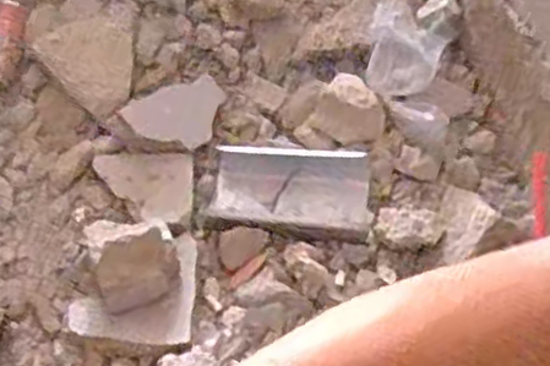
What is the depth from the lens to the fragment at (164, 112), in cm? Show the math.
Edges: (118, 130), (225, 98)
Actual span parallel to the image plane ≈ 10.7 cm
Span in the image = √((225 − 118)² + (130 − 98)²) = 112 px
Focal length ≈ 780 px
Depth = focal length × actual span ÷ span in the image = 780 × 10.7 ÷ 112 = 74.5 cm
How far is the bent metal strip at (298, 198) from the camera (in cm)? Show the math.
Edges: (210, 198), (372, 216)
Actual span parallel to the image plane ≈ 15.1 cm
Span in the image = √((372 − 210)² + (216 − 198)²) = 163 px
Depth = focal length × actual span ÷ span in the image = 780 × 15.1 ÷ 163 = 72.3 cm
